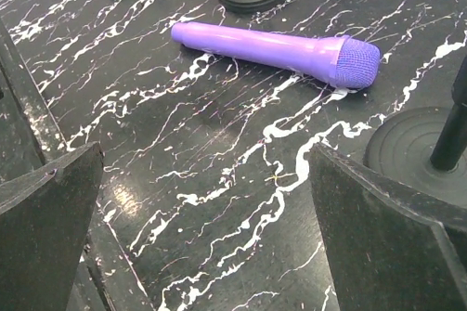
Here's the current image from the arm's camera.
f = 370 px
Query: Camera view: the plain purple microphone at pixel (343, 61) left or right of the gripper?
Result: right
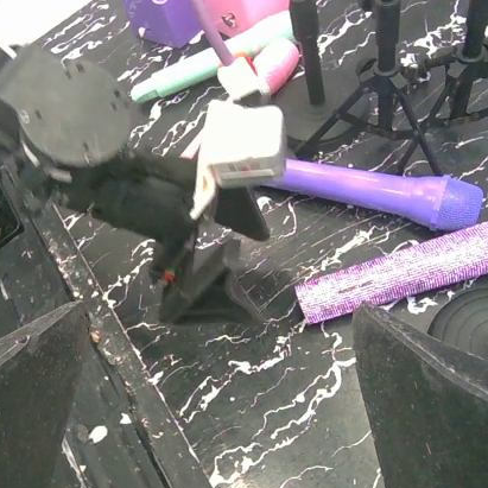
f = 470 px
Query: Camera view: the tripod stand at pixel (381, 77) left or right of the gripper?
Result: right
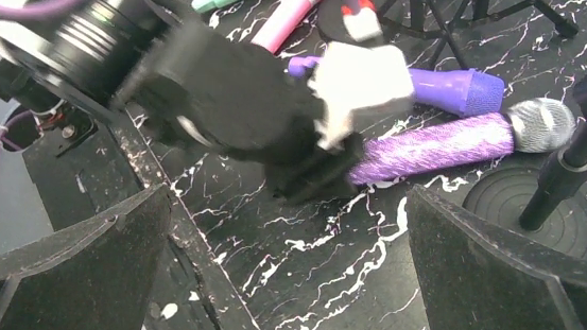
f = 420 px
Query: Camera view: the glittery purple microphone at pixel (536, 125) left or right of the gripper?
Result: right
